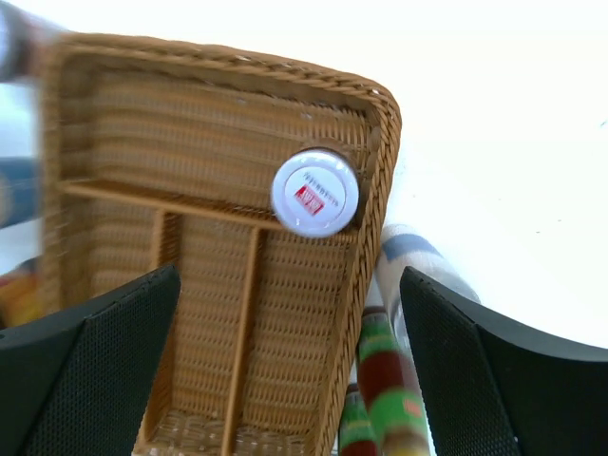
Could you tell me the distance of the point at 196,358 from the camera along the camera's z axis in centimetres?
41.4

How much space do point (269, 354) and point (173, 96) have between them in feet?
0.916

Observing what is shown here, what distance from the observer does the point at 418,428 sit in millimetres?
240

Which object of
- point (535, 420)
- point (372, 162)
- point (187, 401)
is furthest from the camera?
point (187, 401)

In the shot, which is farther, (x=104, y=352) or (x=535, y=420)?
(x=104, y=352)

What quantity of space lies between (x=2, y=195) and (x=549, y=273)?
495 millimetres

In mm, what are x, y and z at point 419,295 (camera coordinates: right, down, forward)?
(39, 21, 125)

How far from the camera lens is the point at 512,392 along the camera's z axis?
2.75 inches

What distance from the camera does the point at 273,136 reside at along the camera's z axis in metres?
0.347

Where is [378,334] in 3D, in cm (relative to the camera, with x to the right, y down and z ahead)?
(6.7, 9.1, 33.5)

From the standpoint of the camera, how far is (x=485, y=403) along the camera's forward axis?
0.080 meters

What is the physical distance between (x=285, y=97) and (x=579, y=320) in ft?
1.224

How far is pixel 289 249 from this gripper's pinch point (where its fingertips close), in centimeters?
22.7

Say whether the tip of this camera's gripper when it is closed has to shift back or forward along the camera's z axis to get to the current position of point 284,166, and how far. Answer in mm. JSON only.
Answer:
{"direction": "forward", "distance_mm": 108}

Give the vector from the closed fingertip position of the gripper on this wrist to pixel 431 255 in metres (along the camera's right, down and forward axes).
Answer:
(0.100, -0.001, 0.122)

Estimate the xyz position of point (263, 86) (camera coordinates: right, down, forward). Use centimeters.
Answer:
(-3.5, -12.6, 31.8)

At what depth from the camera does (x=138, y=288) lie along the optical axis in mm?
115

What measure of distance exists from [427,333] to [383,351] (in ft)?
0.684

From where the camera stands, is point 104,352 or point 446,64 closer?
point 104,352

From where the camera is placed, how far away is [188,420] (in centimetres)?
42.1

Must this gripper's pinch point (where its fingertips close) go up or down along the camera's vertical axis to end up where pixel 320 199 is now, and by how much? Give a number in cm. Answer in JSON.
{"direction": "up", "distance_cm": 4.0}

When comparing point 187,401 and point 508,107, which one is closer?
point 508,107

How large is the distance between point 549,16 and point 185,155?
34.4cm

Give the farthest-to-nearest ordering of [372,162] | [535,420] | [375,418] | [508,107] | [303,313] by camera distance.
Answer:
[303,313]
[508,107]
[372,162]
[375,418]
[535,420]

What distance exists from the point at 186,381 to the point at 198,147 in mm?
262

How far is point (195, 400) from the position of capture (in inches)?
16.86

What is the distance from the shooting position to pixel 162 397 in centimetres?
40.5
